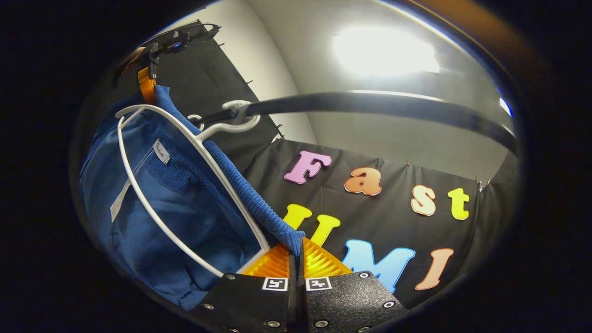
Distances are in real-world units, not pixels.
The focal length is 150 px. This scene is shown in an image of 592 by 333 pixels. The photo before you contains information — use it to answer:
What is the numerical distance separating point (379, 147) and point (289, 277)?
2.604m

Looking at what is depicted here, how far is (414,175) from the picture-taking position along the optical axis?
2.418 ft

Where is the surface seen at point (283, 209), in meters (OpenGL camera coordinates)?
(-0.082, -0.260, -0.833)

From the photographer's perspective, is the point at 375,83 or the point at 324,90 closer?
the point at 375,83

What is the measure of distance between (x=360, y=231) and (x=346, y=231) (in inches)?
2.72

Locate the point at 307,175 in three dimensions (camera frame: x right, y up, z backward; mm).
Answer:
(67, -40, -1002)

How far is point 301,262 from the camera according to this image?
9.2 cm

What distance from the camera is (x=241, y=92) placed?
1.430m

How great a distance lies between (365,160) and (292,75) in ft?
6.872

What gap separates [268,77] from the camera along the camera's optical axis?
68.39 inches

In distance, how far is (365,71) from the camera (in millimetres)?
1322

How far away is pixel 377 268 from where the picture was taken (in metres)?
0.409

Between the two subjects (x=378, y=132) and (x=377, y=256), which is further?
(x=378, y=132)

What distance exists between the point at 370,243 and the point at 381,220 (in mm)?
150

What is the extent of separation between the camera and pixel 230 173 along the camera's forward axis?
0.131m

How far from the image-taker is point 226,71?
44.64 inches

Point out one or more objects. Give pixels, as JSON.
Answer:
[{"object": "white hanger", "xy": [152, 208]}]
